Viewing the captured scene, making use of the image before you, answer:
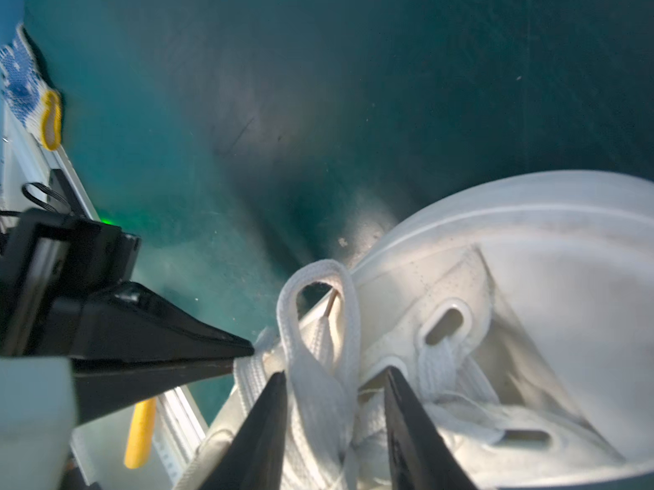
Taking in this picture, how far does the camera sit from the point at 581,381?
0.309 feet

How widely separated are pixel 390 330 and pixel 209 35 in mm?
212

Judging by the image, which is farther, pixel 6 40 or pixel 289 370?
pixel 6 40

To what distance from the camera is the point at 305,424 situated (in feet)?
0.298

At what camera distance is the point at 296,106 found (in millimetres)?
162

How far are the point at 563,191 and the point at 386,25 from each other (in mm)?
102

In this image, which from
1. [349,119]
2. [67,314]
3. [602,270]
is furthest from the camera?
[349,119]

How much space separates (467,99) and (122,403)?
0.187 m

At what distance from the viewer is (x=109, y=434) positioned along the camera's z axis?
1.598 ft

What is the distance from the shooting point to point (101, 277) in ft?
0.440

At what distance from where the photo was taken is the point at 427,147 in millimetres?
130

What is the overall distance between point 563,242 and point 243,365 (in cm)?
14.2

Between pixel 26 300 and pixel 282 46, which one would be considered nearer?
pixel 26 300

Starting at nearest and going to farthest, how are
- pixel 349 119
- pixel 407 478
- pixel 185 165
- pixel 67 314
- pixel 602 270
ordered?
pixel 407 478 → pixel 602 270 → pixel 67 314 → pixel 349 119 → pixel 185 165

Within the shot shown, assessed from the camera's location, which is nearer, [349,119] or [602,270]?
[602,270]

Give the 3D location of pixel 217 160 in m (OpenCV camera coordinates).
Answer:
(-0.083, -0.061, 0.210)

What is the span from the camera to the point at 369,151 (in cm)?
14.5

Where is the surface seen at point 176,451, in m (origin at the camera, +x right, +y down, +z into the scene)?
(-0.177, 0.227, 0.353)

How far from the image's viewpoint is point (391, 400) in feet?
0.266

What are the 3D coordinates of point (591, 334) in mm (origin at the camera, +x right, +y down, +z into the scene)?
(84, 26, 90)

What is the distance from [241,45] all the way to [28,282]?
159mm

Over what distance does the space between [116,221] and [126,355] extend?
0.879ft

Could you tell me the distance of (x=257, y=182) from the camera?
0.193m
